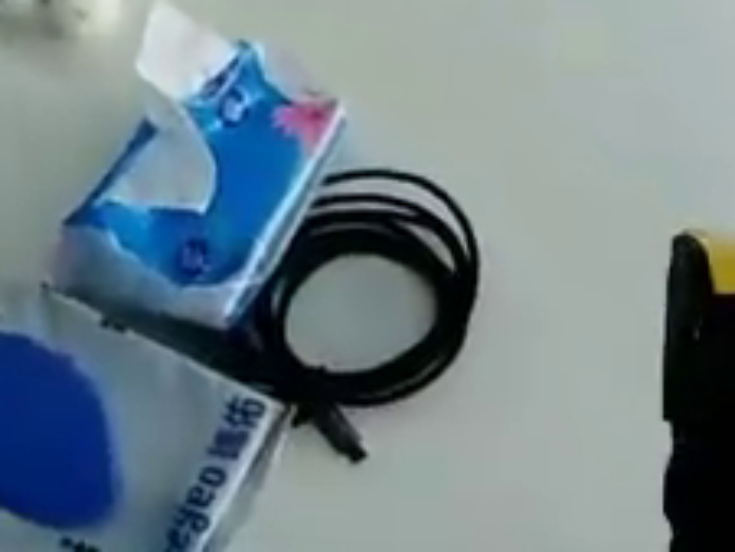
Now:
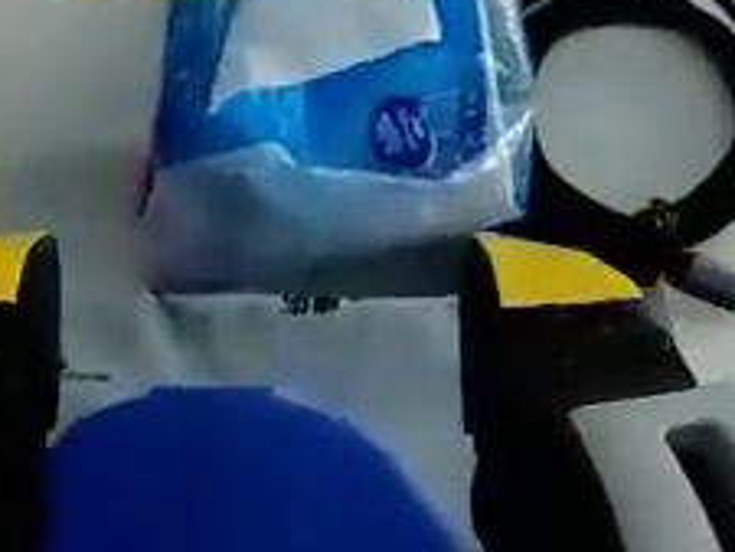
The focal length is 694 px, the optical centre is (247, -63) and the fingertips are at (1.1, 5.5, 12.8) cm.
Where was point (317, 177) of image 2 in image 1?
[129, 257]
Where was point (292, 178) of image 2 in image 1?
[117, 251]
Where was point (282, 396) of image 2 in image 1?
[77, 366]
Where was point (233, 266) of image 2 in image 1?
[81, 287]
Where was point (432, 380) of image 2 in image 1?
[151, 395]
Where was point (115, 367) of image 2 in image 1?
[4, 311]
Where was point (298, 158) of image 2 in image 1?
[125, 246]
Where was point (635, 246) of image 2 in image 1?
[299, 387]
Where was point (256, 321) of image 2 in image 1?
[83, 321]
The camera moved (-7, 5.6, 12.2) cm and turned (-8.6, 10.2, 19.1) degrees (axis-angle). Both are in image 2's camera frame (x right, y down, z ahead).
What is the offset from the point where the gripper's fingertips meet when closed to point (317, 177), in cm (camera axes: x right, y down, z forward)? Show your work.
In image 1: (129, 257)
Lens distortion: noticeable, but triangulation still works here
Corrected for the turn = (129, 257) rotated by (8.6, -10.2, -19.1) degrees = (104, 187)
Disparity in x = 104 - 317 = -213 px
Pixels from centre = 104 - 247 = -143 px
Depth = (focal length * move right - pixels from centre * move ahead) / disparity = (694 * (-7) - (-143) * 12.2) / (-213) = (-4858 - (-1744.6)) / (-213) = -3113.4 / (-213) = 14.6 cm
Right of the camera ≈ 1.5 cm
Down from the camera ≈ 5.3 cm
From the fingertips = (right, down, depth) - fingertips = (1.5, 5.3, 14.6) - (1.1, 5.5, 12.8) = (0.4, -0.2, 1.8) cm
Between the fingers? no
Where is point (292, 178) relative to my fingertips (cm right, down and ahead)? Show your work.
In image 1: (117, 251)
Lens distortion: noticeable, but triangulation still works here
Corrected for the turn = (117, 251) rotated by (8.6, -10.2, -19.1) degrees = (90, 187)
Disparity in x = 90 - 292 = -202 px
Pixels from centre = 90 - 247 = -157 px
Depth = (focal length * move right - pixels from centre * move ahead) / disparity = (694 * (-7) - (-157) * 12.2) / (-202) = (-4858 - (-1915.4)) / (-202) = -2942.6 / (-202) = 14.6 cm
Right of the camera ≈ 1.0 cm
Down from the camera ≈ 5.3 cm
From the fingertips = (right, down, depth) - fingertips = (1.0, 5.3, 14.6) - (1.1, 5.5, 12.8) = (-0.1, -0.2, 1.8) cm
Between the fingers? no
